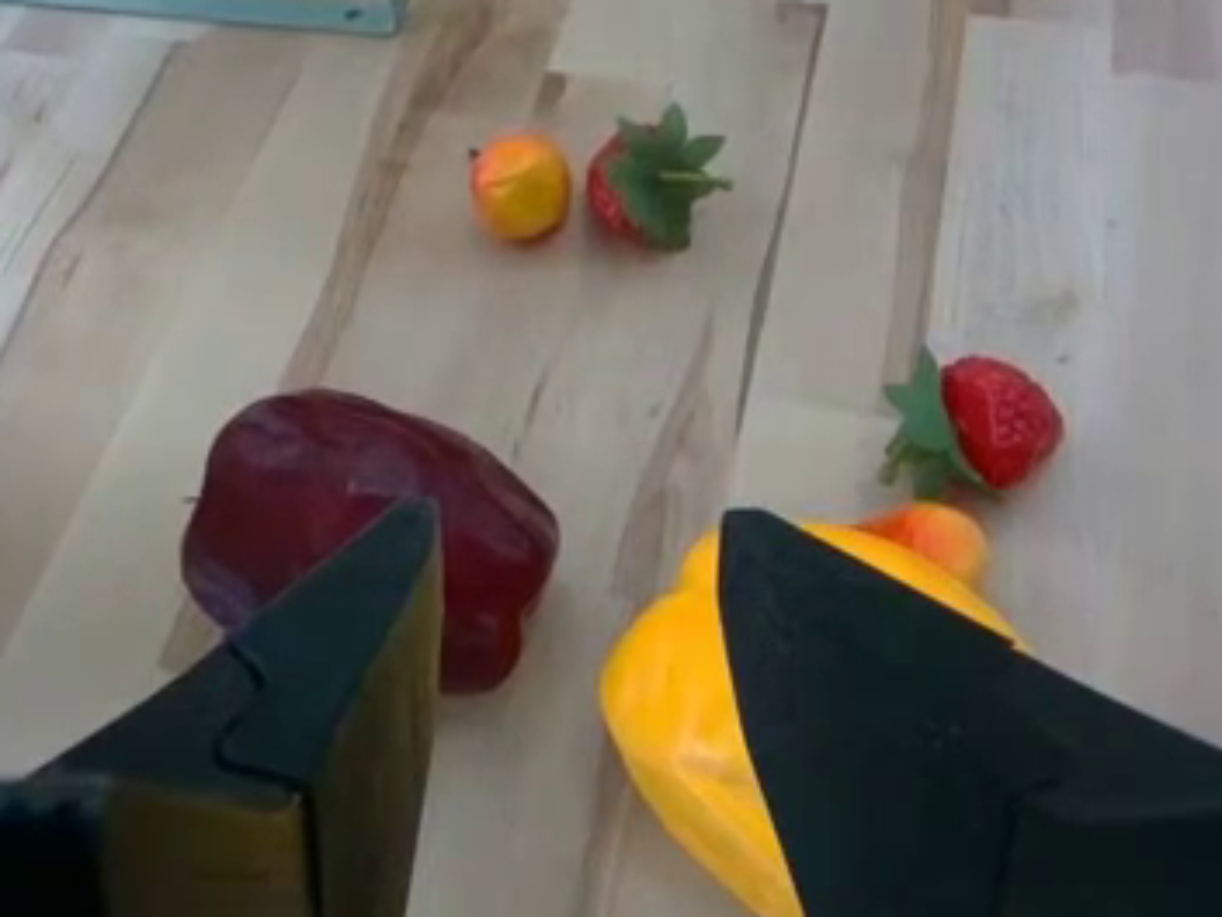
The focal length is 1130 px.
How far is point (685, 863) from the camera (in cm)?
24.3
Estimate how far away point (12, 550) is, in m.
0.314
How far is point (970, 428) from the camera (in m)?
0.262
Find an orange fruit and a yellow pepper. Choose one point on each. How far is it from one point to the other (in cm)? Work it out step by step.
Orange fruit: pixel (519, 168), depth ≈ 32.6 cm
Yellow pepper: pixel (664, 679), depth ≈ 20.9 cm
Gap in the image plane ≈ 11.6 cm
Depth gap = 32.6 - 20.9 = 11.7 cm
Total distance = √(gap in the image plane² + depth gap²) = √(11.6² + 11.7²) = 16.5 cm
